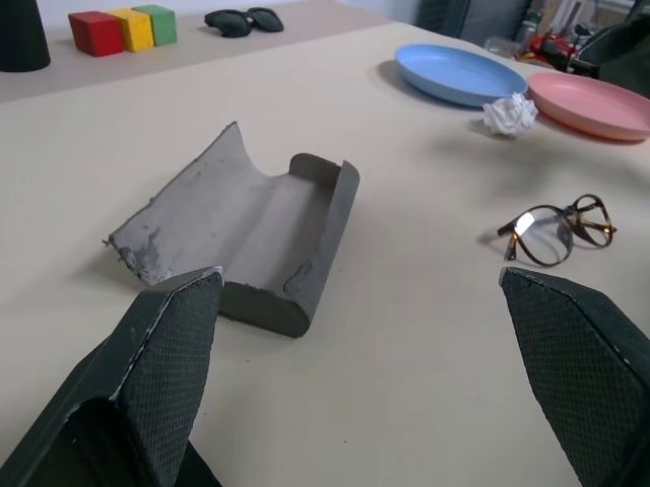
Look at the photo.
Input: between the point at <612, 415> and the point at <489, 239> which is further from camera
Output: point at <489, 239>
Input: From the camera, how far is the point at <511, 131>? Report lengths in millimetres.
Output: 441
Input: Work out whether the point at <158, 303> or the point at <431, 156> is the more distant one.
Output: point at <431, 156>
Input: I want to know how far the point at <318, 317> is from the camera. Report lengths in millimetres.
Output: 235
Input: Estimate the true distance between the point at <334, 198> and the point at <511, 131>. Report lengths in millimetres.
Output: 294
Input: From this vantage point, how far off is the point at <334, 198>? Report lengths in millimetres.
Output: 249
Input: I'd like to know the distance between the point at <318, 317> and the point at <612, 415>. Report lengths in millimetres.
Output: 180
